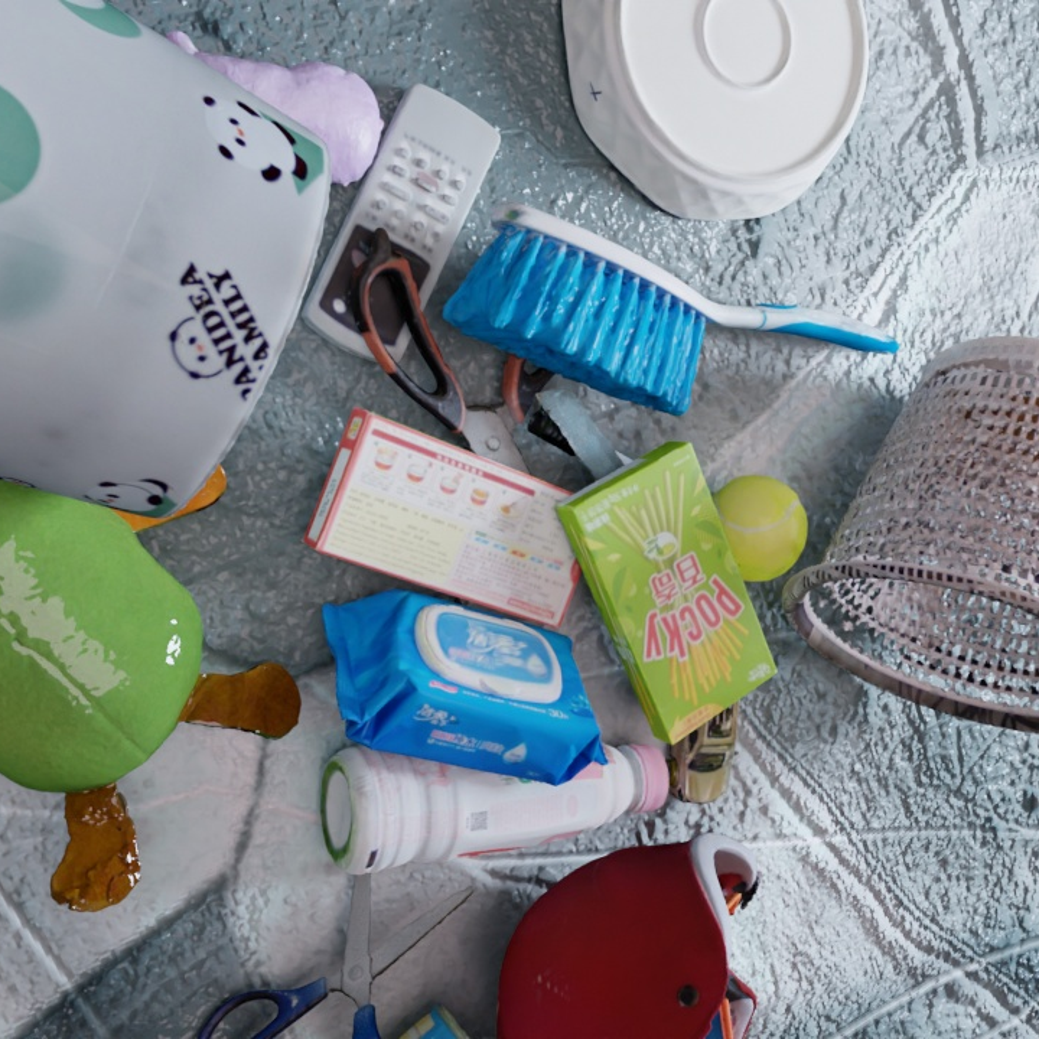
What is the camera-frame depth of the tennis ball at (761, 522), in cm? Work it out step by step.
Edges: (747, 475), (782, 575)
Physical size parallel to the image plane: about 6.5 cm
Apparent size = sqrt((782 - 747)^2 + (575 - 475)^2) = 106 px
Focal length: about 1320 px
Distance from the camera = focal length * physical size / apparent size = 1320 * 6.5 / 106 = 80.9 cm
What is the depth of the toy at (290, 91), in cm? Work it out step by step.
Edges: (176, 31), (352, 183)
Physical size parallel to the image plane: about 11.9 cm
Apparent size = sqrt((352 - 176)^2 + (183 - 31)^2) = 233 px
Distance from the camera = focal length * physical size / apparent size = 1320 * 11.9 / 233 = 67.4 cm
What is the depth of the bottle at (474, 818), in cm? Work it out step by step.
Edges: (320, 805), (663, 805)
Physical size parallel to the image plane: about 19.4 cm
Apparent size = 663 - 320 = 343 px
Distance from the camera = focal length * physical size / apparent size = 1320 * 19.4 / 343 = 74.7 cm
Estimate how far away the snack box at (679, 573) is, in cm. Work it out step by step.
Edges: (620, 468), (722, 711)
Physical size parallel to the image plane: about 15.2 cm
Apparent size = sqrt((722 - 620)^2 + (711 - 468)^2) = 264 px
Distance from the camera = focal length * physical size / apparent size = 1320 * 15.2 / 264 = 76.0 cm
